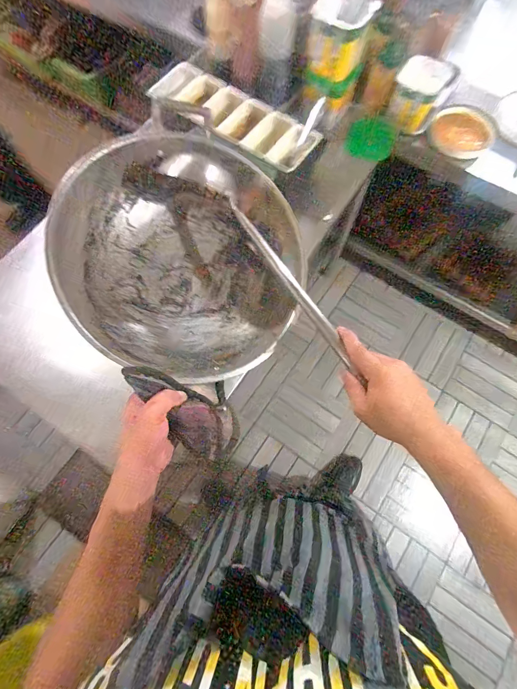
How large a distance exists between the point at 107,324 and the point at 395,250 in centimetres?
128.9

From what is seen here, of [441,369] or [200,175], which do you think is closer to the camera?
[200,175]

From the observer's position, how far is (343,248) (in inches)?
58.72

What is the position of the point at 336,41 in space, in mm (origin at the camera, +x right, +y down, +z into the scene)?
(177, -693, 764)

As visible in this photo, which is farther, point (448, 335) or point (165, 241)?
point (448, 335)

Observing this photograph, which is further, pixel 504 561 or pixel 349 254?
pixel 349 254

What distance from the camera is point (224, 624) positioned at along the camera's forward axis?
259 millimetres

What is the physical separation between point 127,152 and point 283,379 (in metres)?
1.186

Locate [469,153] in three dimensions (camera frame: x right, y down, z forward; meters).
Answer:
(0.603, -0.545, 0.956)

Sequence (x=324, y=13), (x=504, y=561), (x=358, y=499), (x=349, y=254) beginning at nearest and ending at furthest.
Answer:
(x=504, y=561)
(x=324, y=13)
(x=358, y=499)
(x=349, y=254)

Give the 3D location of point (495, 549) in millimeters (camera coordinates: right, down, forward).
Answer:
(251, 217, 355)

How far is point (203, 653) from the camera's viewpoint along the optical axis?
239 mm

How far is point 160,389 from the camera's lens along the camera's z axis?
0.416 metres

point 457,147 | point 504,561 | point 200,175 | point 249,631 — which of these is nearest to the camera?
point 249,631

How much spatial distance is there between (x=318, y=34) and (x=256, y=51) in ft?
0.502

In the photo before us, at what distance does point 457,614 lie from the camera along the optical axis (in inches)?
46.39

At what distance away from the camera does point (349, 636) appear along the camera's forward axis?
8.96 inches

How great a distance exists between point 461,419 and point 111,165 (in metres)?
1.572

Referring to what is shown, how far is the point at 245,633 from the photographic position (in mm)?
252

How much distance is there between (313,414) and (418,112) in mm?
1133

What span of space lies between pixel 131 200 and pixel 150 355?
0.242 m

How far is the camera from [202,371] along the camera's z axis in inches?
18.68

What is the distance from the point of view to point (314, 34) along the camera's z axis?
76.8 centimetres
